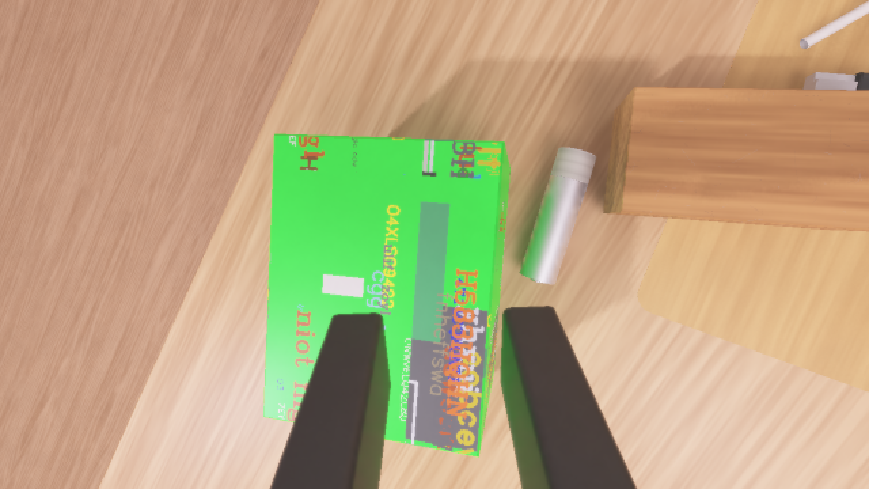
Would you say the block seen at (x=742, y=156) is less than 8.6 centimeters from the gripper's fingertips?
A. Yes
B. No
B.

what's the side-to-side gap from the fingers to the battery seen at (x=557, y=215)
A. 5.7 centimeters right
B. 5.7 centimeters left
A.

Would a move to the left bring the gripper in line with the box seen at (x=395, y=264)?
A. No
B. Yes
B.

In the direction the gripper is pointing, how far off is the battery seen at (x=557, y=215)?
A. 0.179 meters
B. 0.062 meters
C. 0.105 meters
C.

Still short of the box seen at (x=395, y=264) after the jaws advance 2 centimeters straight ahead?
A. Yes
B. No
A.

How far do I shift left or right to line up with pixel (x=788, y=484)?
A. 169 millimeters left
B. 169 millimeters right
B.

